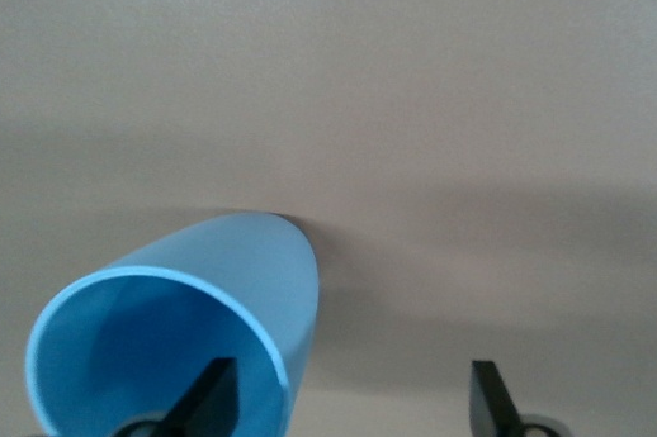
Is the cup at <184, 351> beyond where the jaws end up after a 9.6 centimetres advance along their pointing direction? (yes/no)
no

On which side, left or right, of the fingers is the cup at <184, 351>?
left

